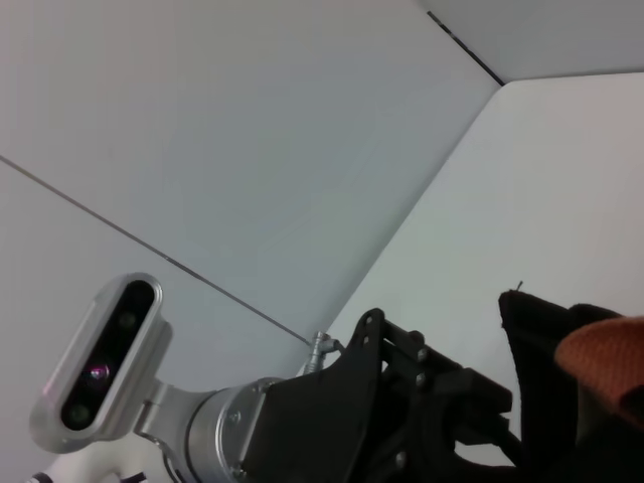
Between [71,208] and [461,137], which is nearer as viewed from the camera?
[71,208]

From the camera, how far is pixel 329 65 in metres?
0.69

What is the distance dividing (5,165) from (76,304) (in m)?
0.15

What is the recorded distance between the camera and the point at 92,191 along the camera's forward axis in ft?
2.04

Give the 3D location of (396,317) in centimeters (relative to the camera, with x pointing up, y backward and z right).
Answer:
(-7.9, -64.6, 7.2)

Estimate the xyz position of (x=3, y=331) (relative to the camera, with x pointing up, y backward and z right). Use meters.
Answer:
(-0.089, -0.618, -0.327)

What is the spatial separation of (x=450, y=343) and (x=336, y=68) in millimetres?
333

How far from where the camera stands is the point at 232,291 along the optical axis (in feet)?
2.29

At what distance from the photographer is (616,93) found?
0.58 metres

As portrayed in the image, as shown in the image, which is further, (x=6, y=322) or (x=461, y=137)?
(x=461, y=137)

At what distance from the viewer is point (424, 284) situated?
0.64 m

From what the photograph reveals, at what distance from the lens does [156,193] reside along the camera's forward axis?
646 mm

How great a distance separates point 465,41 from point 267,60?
248mm

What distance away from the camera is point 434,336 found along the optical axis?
58.1cm

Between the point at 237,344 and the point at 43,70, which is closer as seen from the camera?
the point at 43,70

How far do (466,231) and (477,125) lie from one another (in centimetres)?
18.4

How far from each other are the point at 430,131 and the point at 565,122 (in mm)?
178

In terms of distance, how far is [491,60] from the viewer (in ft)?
2.46

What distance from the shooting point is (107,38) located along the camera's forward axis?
1.968 ft

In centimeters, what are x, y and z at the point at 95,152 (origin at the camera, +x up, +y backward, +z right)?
(9.1, -61.6, -23.5)

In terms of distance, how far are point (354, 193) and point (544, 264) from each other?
0.27 m
